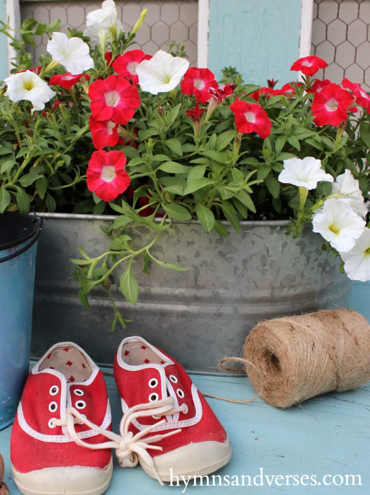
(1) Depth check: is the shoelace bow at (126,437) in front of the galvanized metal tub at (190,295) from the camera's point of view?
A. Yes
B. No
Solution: A
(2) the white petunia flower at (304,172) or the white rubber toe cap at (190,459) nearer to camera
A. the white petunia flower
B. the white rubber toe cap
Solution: B
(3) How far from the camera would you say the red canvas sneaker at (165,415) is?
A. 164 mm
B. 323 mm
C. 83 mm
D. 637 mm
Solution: D
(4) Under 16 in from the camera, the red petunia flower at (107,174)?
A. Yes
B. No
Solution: B
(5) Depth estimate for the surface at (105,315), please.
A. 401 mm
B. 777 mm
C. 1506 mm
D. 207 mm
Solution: B
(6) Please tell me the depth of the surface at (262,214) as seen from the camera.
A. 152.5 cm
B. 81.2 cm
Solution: B
